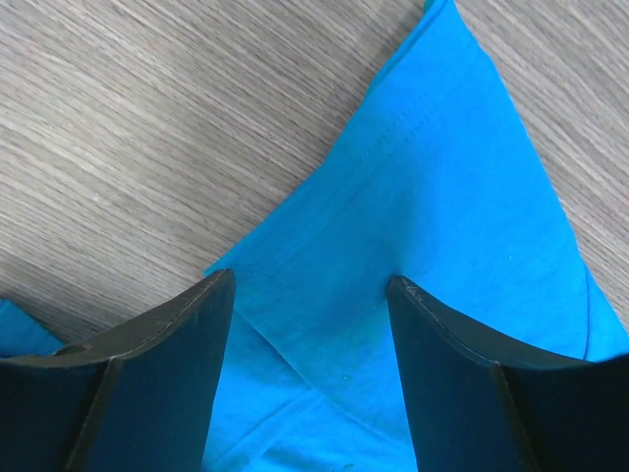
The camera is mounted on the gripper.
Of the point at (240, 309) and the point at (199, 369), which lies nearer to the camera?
point at (199, 369)

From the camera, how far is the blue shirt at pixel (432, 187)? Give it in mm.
150

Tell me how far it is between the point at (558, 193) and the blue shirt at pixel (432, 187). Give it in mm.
71

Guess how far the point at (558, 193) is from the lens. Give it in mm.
176

